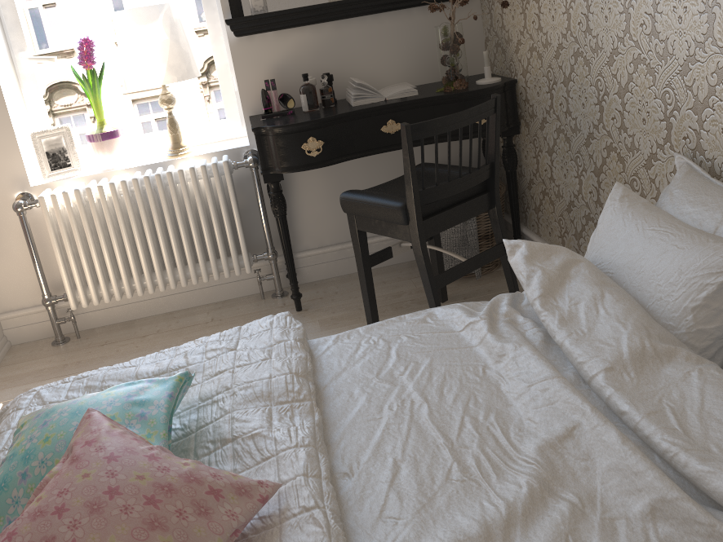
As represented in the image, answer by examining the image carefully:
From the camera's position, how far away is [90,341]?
317cm

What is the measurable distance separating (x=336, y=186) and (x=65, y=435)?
219cm

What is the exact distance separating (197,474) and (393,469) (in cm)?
35

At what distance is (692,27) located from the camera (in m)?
1.73

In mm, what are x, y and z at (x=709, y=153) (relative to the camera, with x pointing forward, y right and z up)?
(1794, 871, 295)

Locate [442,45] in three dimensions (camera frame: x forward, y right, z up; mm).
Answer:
(2906, 335, 931)

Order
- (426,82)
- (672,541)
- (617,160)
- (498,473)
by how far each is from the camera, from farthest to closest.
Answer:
(426,82)
(617,160)
(498,473)
(672,541)

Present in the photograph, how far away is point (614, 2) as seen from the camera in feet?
6.73

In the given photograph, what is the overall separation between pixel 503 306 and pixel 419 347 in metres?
0.24

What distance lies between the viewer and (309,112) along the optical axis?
2.95 m

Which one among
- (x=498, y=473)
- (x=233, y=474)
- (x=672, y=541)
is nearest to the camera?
(x=672, y=541)

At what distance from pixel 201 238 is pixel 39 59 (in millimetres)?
1050

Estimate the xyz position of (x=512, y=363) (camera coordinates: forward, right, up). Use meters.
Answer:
(1.47, 0.30, -0.18)

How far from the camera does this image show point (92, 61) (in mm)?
3012

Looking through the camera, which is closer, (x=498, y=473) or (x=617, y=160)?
(x=498, y=473)

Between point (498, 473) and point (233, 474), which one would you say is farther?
point (498, 473)

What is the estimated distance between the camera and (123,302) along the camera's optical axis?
3.30 m

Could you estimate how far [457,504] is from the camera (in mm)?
1163

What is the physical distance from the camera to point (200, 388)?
1.54 meters

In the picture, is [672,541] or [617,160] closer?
[672,541]

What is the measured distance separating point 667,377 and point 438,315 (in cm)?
61

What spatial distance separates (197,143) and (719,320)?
2.56 metres

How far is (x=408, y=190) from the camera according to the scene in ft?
7.53
